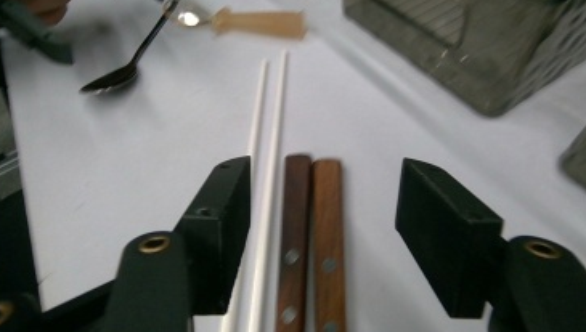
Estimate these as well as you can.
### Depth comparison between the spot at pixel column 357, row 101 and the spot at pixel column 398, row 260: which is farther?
the spot at pixel column 357, row 101

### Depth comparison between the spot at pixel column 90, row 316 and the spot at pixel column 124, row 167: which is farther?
the spot at pixel column 124, row 167

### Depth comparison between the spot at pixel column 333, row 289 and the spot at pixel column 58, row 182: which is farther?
the spot at pixel column 58, row 182

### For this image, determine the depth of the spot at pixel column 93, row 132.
25.2 centimeters

